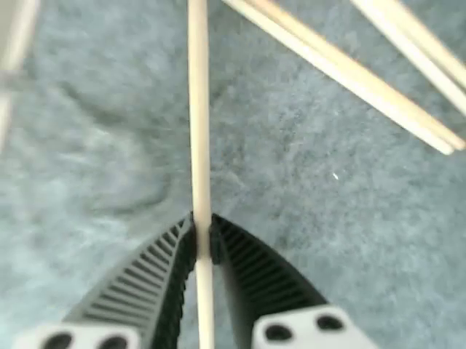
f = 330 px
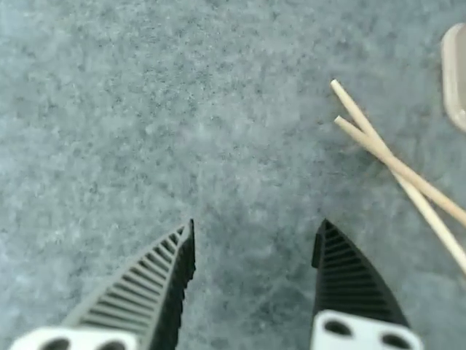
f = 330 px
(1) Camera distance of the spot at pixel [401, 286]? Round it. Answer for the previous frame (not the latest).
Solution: Close to 15 centimetres.
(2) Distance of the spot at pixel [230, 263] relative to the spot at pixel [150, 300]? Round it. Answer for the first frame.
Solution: Somewhere around 3 centimetres.
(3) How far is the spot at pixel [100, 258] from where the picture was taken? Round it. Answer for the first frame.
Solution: It's roughly 17 centimetres from the lens.
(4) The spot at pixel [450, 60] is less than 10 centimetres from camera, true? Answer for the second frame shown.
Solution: no
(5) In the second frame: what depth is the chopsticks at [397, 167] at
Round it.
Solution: 16 centimetres or so.
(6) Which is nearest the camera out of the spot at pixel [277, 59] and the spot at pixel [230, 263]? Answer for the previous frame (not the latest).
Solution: Should be the spot at pixel [230, 263].
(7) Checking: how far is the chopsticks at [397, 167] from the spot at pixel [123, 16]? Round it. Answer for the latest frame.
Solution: Straight line: 15 centimetres.
